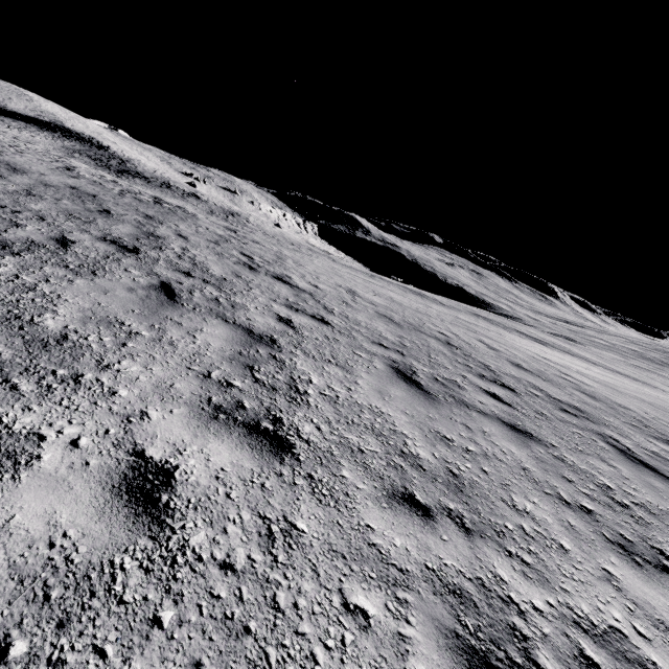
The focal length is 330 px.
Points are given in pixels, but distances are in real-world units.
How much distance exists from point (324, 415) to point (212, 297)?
11.1ft

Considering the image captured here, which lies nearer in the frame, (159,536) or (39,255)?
(159,536)

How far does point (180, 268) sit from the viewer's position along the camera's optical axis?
22.4 feet

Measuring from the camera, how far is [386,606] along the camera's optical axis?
191 centimetres

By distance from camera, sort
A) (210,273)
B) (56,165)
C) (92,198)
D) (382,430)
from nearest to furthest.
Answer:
1. (382,430)
2. (210,273)
3. (92,198)
4. (56,165)

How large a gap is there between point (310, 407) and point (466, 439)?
207cm

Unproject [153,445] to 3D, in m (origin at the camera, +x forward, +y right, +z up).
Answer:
(2.44, -1.32, -0.81)

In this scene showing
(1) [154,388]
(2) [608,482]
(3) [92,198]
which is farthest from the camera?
(3) [92,198]

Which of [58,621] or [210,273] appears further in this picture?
[210,273]

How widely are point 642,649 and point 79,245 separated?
8468mm

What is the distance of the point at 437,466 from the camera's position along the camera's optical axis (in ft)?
11.3

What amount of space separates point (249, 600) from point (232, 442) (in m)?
1.23

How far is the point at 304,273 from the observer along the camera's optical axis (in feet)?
37.6

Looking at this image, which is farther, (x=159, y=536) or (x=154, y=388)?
(x=154, y=388)

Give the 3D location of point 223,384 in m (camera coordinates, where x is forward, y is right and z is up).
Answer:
(3.50, -1.16, -0.52)

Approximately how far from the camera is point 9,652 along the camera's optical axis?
1252 millimetres

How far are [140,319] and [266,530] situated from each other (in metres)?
3.22

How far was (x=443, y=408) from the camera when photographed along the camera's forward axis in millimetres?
4887

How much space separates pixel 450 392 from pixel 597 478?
2.16 m

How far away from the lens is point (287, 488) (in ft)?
8.19

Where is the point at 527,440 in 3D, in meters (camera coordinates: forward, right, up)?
(4.83, 2.79, -1.53)

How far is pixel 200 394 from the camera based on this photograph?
3.21 metres

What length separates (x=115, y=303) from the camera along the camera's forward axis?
4.36 meters
